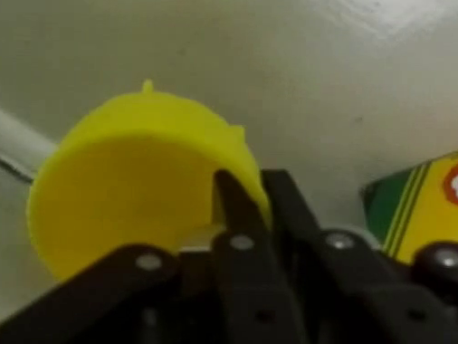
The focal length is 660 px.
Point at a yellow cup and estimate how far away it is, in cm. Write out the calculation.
Pixel: (132, 112)
Endpoints: (26, 207), (246, 140)
Size in pixels = √((246 - 26)² + (207 - 140)²) = 230 px
Real size ≈ 5.9 cm
Distance from the camera = focal length · real size / size in pixels = 660 · 5.9 / 230 = 16.9 cm
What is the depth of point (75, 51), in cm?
21.0
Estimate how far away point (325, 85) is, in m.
0.20
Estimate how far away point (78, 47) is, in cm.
20.9
